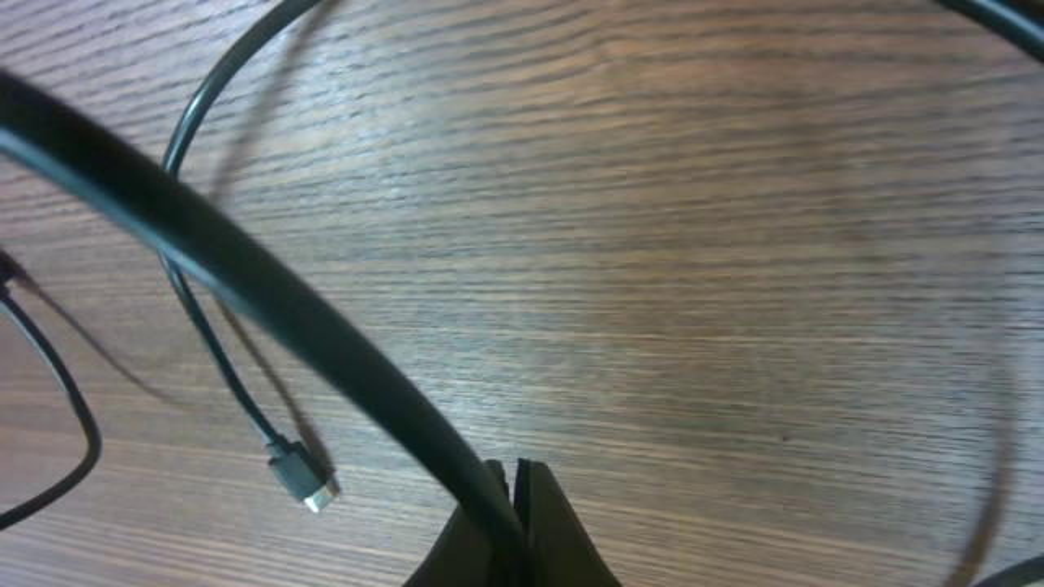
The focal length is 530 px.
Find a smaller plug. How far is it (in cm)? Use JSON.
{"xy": [302, 475], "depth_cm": 15.6}
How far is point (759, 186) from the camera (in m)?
0.089
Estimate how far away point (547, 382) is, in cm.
12.0
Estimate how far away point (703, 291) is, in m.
0.100
